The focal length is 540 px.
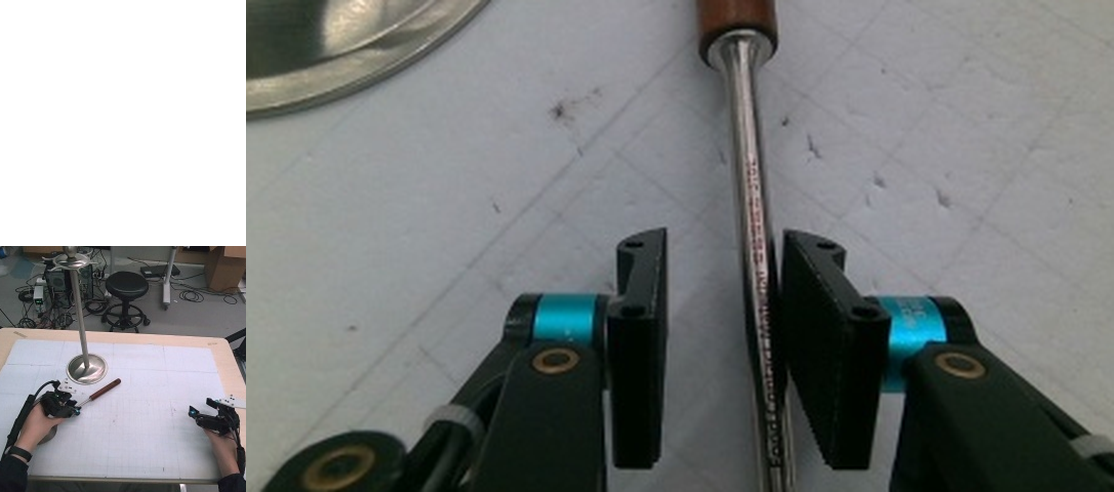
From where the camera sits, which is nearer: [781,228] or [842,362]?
[842,362]

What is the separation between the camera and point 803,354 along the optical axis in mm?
83

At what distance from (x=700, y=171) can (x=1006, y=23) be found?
0.087 m

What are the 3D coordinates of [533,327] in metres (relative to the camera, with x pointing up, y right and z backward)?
(-0.012, -0.021, -0.077)

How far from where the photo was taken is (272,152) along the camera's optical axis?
125 millimetres

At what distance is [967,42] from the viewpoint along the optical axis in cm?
13.3

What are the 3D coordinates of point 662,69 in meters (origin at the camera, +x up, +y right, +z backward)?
(0.043, -0.004, -0.131)

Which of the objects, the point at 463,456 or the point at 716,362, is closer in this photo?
the point at 463,456

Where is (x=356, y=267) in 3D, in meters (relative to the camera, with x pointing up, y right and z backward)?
(-0.005, -0.071, -0.116)

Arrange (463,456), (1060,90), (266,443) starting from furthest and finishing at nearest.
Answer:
(1060,90) > (266,443) > (463,456)

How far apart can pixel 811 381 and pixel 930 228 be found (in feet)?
0.187

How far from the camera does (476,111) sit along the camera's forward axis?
0.127 m

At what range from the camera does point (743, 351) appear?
0.110 m

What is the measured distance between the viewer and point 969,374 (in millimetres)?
66

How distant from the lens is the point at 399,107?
128 millimetres

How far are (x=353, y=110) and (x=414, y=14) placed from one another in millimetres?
28

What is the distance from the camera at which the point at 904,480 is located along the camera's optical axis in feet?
0.231

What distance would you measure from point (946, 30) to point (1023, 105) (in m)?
0.026

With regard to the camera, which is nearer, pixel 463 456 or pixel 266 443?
pixel 463 456

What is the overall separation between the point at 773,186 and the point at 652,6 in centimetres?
5.8

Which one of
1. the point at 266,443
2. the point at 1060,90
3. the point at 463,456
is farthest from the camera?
the point at 1060,90

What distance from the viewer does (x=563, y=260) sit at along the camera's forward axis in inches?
4.57
